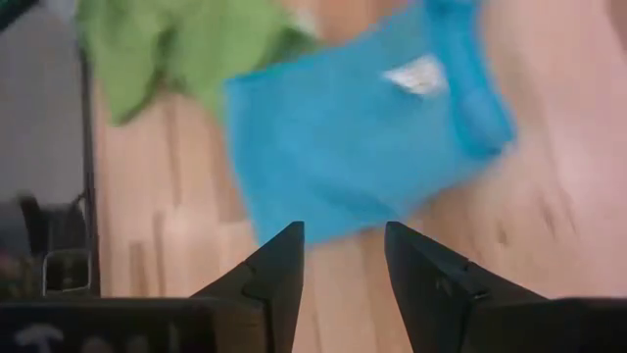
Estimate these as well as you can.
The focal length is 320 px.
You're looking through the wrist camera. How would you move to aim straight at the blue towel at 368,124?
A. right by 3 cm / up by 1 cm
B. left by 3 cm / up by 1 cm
A.
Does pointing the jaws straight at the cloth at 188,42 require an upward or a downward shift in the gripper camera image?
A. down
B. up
B.
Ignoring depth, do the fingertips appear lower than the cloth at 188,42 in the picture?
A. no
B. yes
B.
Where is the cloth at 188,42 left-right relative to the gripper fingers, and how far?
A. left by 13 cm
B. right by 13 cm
A.
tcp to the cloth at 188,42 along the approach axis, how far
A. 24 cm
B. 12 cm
A.
